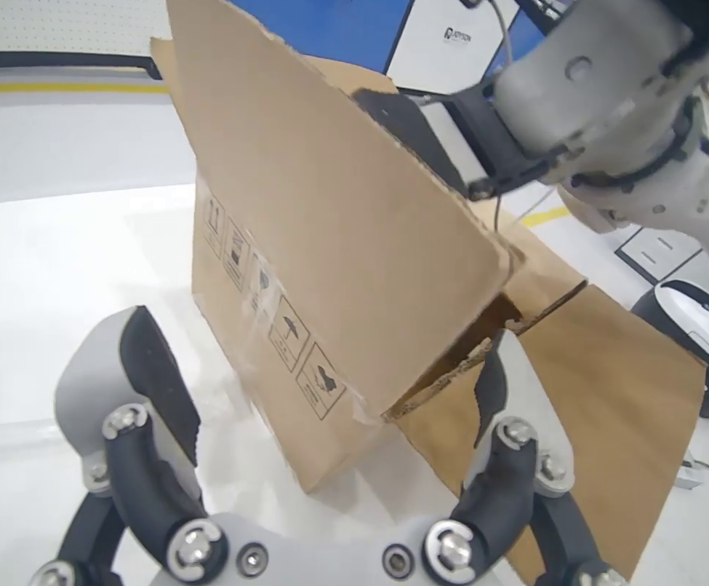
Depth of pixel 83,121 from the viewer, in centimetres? 147.7 cm or so.
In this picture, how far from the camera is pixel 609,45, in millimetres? Around 119 mm.
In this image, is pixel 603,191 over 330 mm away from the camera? no
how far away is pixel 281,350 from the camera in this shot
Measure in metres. It's 0.236 m away.
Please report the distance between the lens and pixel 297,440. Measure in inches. 10.2 in.
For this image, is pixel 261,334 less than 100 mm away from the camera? no
